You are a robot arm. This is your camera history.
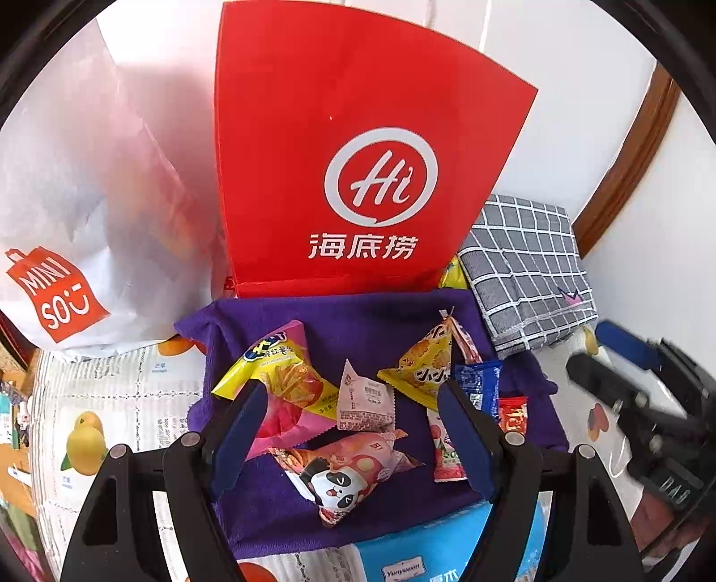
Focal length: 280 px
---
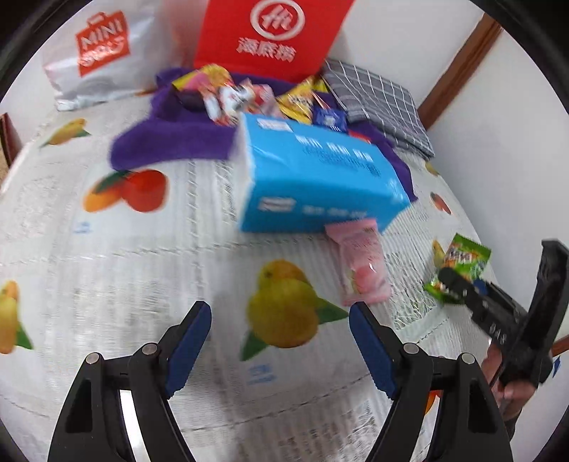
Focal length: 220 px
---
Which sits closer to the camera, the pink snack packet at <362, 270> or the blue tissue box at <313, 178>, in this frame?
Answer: The blue tissue box
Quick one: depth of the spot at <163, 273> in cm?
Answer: 13cm
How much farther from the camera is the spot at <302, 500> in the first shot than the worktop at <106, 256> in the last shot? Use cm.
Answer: 5cm
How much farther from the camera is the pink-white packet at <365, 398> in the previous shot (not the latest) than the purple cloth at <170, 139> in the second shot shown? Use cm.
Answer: 4cm
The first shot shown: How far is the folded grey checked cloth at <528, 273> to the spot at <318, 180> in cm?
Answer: 31cm
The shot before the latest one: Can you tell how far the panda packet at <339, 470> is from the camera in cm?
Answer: 15cm
